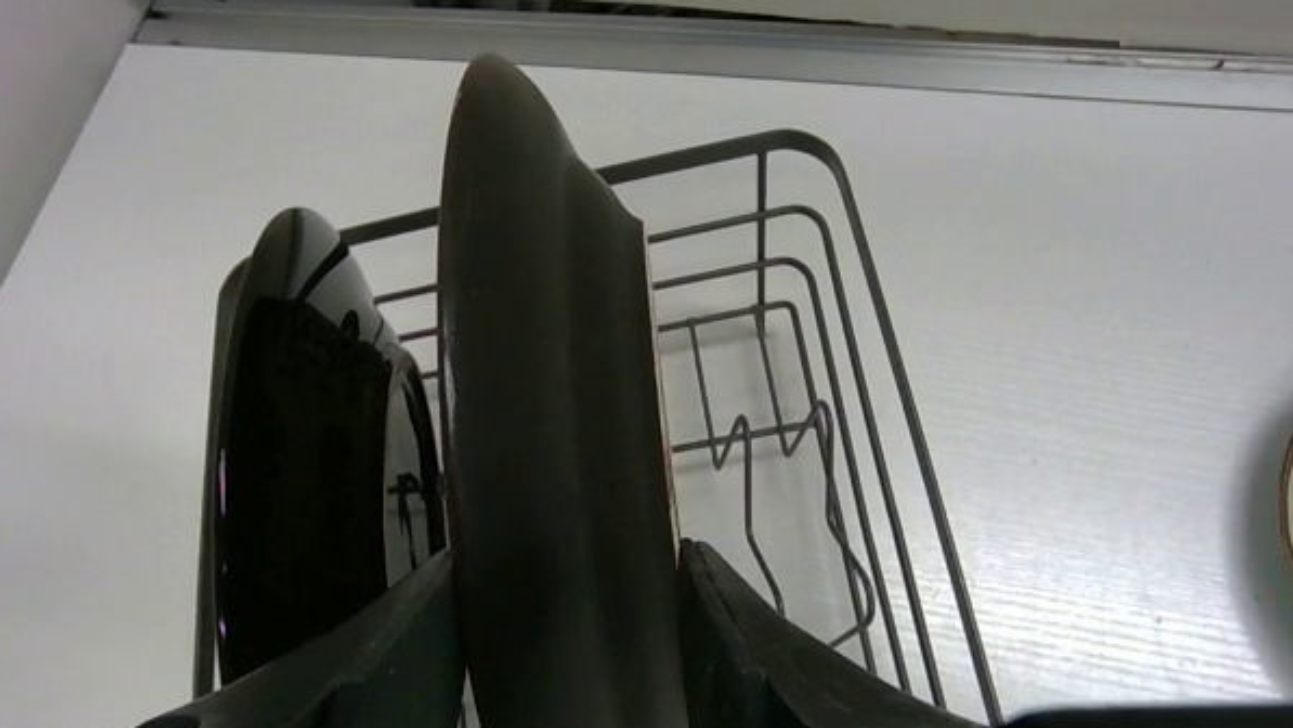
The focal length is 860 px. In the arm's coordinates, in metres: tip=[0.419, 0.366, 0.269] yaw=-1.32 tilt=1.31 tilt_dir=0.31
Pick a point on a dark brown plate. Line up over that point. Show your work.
Dark brown plate: pixel (559, 516)
Where the gripper would land: (574, 565)
Gap right in the image: about 0.001 m
Gap up in the image: about 0.004 m
Image right, in the arm's axes = (cos(yaw), sin(yaw)) = (cos(-1.32), sin(-1.32)) = (0.248, -0.969)
Image up, in the arm's axes = (-sin(yaw), cos(yaw)) = (0.969, 0.248)
Move = gap right * image right + gap up * image up = 0.001 * (0.248, -0.969) + 0.004 * (0.969, 0.248) = (0.004, 0.000) m
Goal = tip + move = (0.419, 0.366) + (0.004, 0.000) = (0.423, 0.366) m
Length of the move = sqrt(0.004^2 + 0.000^2) = 0.004 m
Lined up before moving (within 0.02 m)? 0.004 < 0.02, so yes
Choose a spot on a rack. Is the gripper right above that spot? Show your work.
Rack: pixel (817, 362)
Where the gripper would land: (574, 565)
Gap right in the image: about 0.059 m
Gap up in the image: about 0.165 m
Image right, in the arm's axes = (cos(yaw), sin(yaw)) = (cos(-1.32), sin(-1.32)) = (0.248, -0.969)
Image up, in the arm's axes = (-sin(yaw), cos(yaw)) = (0.969, 0.248)
Move = gap right * image right + gap up * image up = 0.059 * (0.248, -0.969) + 0.165 * (0.969, 0.248) = (0.175, -0.016) m
Goal = tip + move = (0.419, 0.366) + (0.175, -0.016) = (0.594, 0.350) m
Length of the move = sqrt(0.175^2 + (-0.016)^2) = 0.176 m
Lined up (within 0.02 m)? 0.176 >= 0.02, so no
